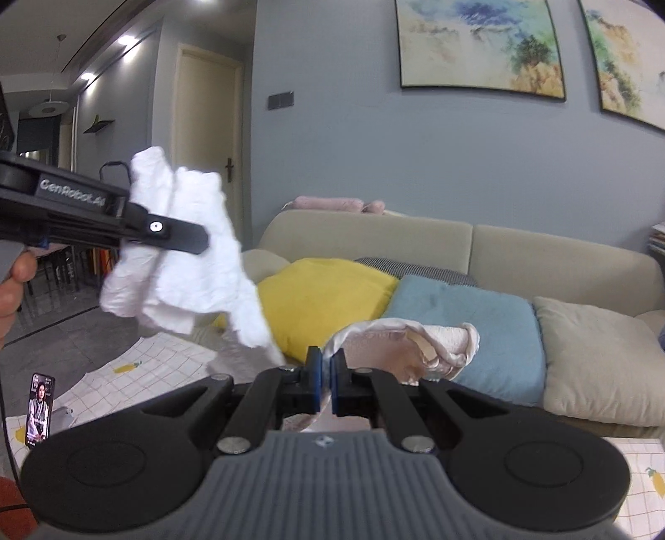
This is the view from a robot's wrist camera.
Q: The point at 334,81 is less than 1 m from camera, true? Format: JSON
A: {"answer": false}
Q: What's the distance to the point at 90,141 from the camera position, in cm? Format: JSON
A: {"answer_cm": 249.2}
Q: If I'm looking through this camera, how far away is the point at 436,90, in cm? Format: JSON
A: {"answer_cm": 119.4}
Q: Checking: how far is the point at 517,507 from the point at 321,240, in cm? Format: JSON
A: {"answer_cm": 138.3}
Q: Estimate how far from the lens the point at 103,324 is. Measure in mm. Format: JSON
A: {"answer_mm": 1679}
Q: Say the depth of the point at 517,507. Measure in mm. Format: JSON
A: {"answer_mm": 33}
